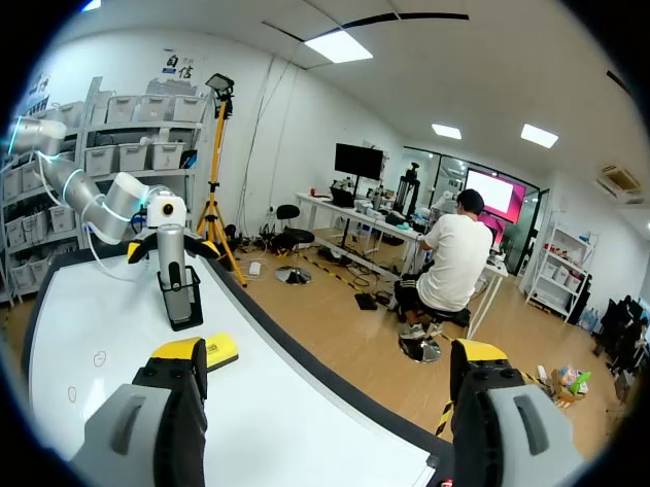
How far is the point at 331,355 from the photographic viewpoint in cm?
130.9

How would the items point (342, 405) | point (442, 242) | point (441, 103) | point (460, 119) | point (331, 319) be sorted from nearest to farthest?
point (342, 405)
point (442, 242)
point (331, 319)
point (441, 103)
point (460, 119)

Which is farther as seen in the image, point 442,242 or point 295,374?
point 442,242

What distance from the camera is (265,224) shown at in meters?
3.04

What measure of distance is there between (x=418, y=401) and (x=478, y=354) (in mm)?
1393

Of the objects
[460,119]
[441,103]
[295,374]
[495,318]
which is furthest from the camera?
[460,119]

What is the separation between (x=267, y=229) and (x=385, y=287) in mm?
1812

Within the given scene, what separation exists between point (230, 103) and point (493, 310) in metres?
3.88

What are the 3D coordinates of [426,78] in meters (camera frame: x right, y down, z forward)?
(1.342, -2.215, 2.038)

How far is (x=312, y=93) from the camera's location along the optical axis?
2.75 m

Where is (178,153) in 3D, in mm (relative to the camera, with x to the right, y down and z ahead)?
(-1202, -743, 1379)

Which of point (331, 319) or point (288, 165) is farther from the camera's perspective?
point (288, 165)

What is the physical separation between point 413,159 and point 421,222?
416.7 cm

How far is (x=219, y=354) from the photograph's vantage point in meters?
0.28

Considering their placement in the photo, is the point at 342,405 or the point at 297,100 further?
the point at 297,100

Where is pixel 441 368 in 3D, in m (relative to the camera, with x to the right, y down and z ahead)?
(0.862, 0.921, 1.249)

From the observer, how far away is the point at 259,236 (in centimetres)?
299.8

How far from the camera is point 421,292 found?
1.27 meters

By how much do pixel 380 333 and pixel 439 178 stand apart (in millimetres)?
4776

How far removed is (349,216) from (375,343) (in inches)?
46.72

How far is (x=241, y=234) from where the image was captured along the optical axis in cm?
258.7

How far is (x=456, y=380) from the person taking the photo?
2.53 inches

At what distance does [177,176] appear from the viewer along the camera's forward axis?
183.9 centimetres
